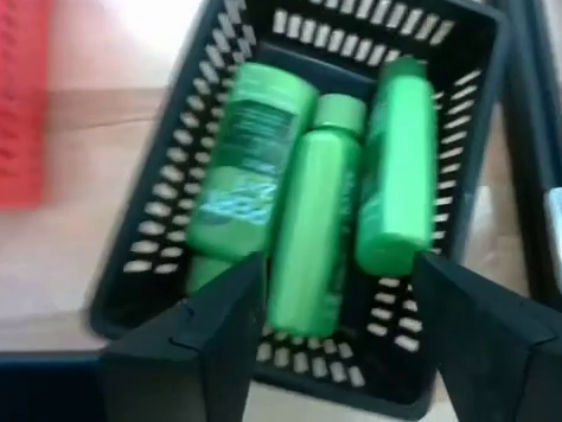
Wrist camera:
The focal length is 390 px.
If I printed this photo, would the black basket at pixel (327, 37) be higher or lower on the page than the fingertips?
In the photo, the black basket at pixel (327, 37) appears higher than the fingertips.

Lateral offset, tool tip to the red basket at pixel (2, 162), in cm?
That's 12.4 cm to the left.

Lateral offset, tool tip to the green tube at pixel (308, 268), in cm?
That's 1.2 cm to the left.

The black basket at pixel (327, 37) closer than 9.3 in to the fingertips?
Yep

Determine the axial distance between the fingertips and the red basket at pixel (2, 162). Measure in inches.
Roughly 1.7 in.

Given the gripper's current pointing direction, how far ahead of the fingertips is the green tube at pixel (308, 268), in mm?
It's 33 mm.

